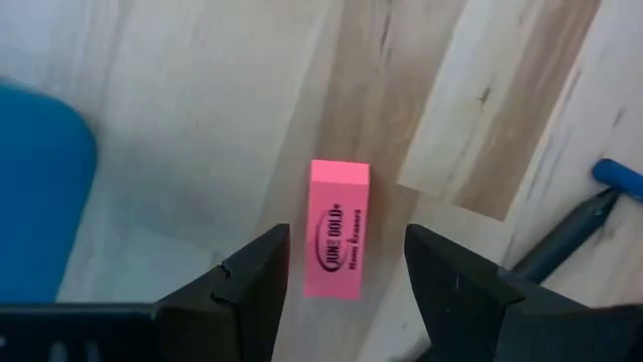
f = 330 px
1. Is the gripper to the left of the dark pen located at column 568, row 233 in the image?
Yep.
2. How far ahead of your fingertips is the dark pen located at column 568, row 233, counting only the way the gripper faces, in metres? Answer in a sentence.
Looking down the gripper's axis, the fingertips are behind the dark pen located at column 568, row 233 by 0.008 m.
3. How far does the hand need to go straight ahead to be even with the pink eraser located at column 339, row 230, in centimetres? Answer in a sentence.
The remaining forward travel before the fingers are even with the pink eraser located at column 339, row 230 is 0.5 cm.
